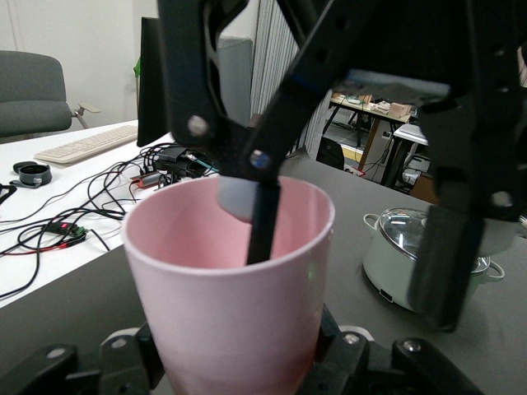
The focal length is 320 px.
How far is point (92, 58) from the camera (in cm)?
219.0
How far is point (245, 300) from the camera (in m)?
0.084
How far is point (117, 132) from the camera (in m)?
1.272
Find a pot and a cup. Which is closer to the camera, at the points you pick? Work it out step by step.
Pot: at (396, 230), depth ~ 69.4 cm
Cup: at (233, 324), depth ~ 8.7 cm
Compare the depths: 8.7 < 69.4
Answer: cup
